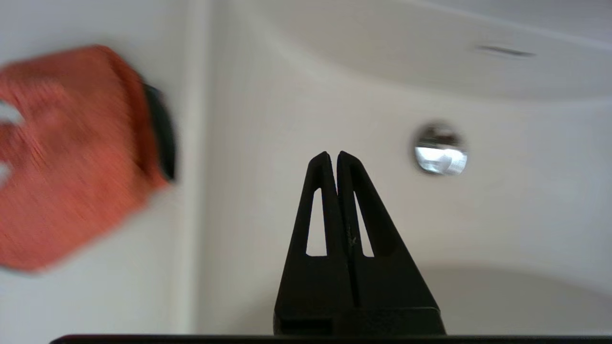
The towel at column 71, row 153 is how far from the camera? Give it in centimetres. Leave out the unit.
19.8
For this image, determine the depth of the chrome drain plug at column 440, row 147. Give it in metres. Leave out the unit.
0.426
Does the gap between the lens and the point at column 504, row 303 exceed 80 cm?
No
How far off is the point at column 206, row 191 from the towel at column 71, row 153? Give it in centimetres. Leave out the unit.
9.1
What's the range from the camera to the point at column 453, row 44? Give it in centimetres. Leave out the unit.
32.9
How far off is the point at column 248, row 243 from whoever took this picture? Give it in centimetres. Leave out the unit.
31.6
